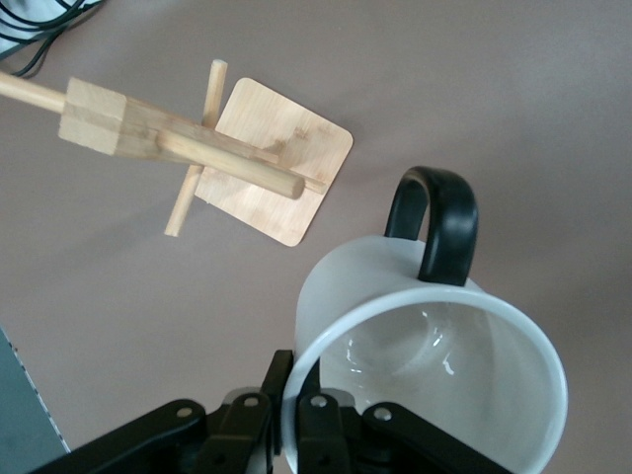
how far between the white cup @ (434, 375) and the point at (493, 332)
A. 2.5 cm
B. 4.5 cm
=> B
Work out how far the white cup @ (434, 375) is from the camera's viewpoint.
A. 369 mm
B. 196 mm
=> B
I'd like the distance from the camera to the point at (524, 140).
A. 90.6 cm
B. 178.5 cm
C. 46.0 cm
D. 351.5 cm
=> C
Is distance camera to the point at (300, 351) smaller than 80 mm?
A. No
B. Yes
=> A
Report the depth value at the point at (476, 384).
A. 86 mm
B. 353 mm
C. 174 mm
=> C
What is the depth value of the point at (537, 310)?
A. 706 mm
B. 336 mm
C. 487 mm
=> C
